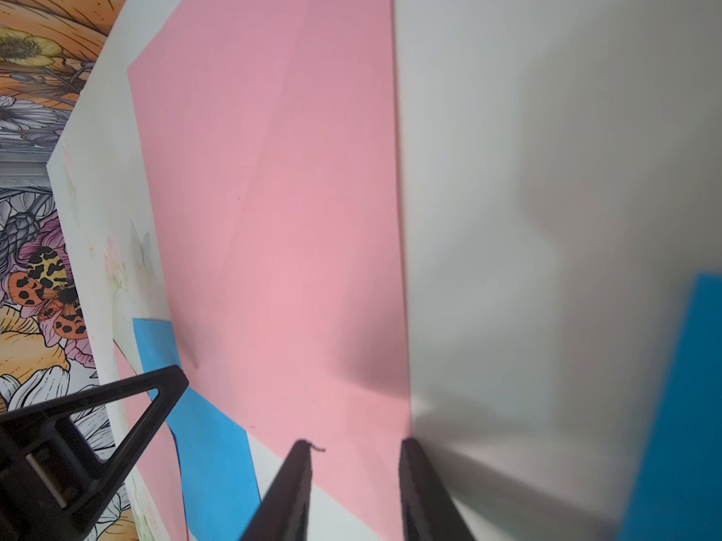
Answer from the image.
Should the robot shift its gripper right or left to close the space between the gripper and the blue paper at (212, 442)? Left
Would a 0.033 m advance along the gripper axis move the fingertips beyond the level of the blue paper at (212, 442)? Return a boolean. False
